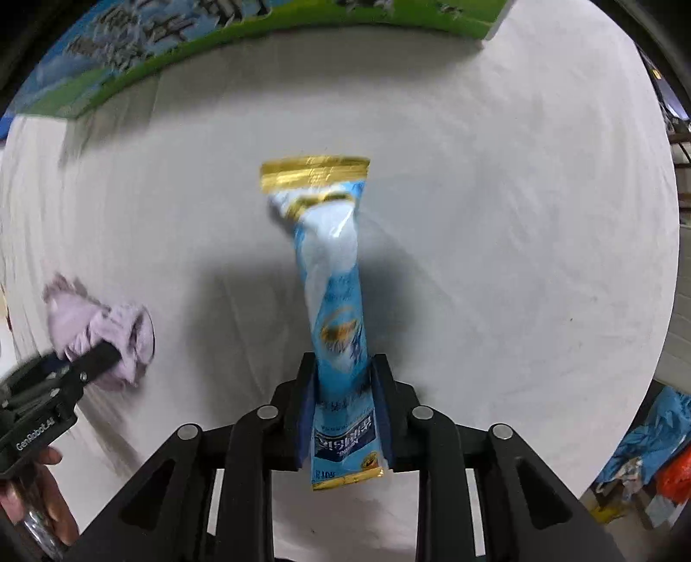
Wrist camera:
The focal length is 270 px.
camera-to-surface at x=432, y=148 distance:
9.3 cm
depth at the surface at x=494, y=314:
10.4 cm
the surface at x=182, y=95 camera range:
9.6 cm
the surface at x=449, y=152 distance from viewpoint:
9.3 cm
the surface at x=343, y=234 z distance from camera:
9.2 cm
